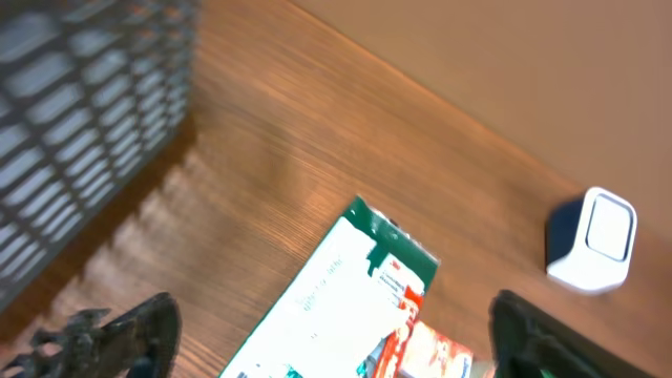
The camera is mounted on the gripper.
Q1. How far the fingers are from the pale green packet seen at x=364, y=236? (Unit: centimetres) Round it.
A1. 32 cm

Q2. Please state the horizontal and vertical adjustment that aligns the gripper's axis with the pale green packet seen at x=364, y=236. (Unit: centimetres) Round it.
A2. right 3 cm; down 16 cm

